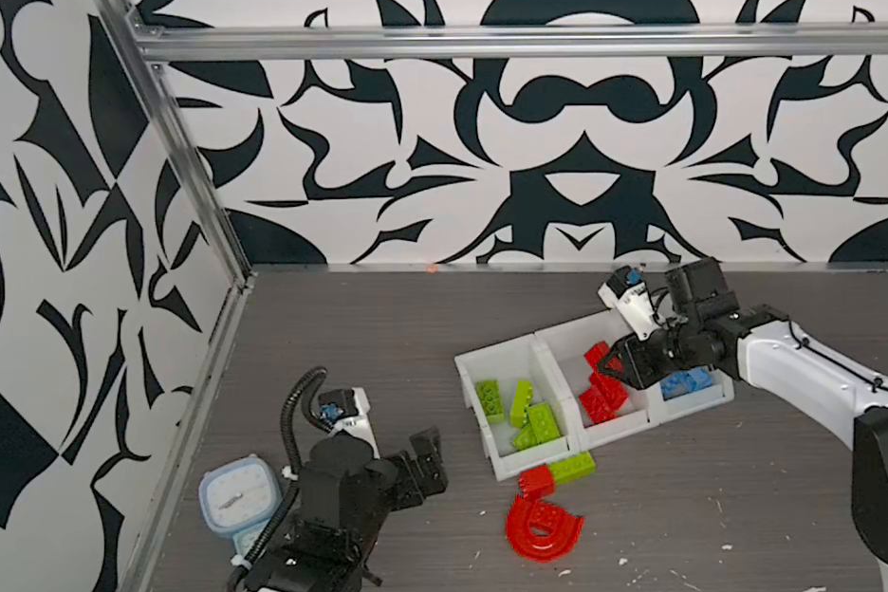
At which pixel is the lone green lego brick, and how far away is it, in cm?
(489, 390), 104.4 cm
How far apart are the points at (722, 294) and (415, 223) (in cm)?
59.6
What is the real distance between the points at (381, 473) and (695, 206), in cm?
75.9
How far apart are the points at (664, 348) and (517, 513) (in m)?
0.291
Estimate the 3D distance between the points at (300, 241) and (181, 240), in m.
0.190
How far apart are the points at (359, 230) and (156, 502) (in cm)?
52.4
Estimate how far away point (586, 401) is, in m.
1.035
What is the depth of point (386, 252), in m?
1.262
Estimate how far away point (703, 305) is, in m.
0.800
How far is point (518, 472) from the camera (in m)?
0.955
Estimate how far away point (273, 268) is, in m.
1.279
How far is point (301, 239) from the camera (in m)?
1.244
